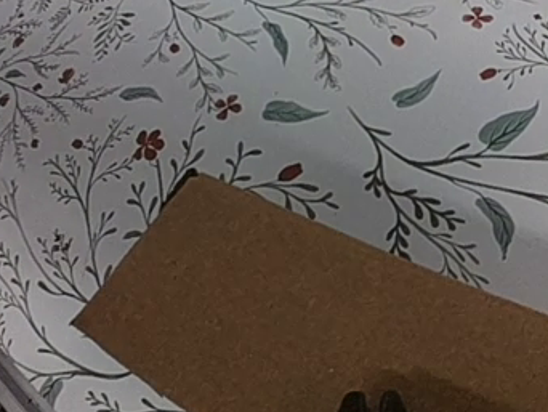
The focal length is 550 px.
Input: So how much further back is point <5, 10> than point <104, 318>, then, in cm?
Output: 27.5 cm
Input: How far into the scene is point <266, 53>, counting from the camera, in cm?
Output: 27.8 cm
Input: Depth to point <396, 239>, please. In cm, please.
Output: 21.3 cm
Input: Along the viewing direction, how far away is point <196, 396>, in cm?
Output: 11.1 cm
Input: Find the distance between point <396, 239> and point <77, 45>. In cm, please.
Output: 24.9 cm
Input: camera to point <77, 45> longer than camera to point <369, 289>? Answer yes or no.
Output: yes
